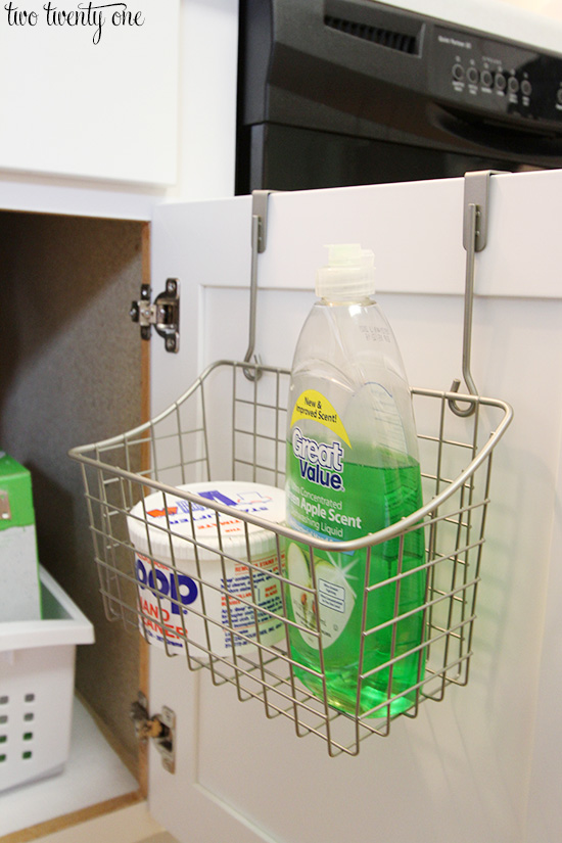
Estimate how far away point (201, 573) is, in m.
0.53
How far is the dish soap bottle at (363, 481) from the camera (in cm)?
45.9
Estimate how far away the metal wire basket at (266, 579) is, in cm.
51.3
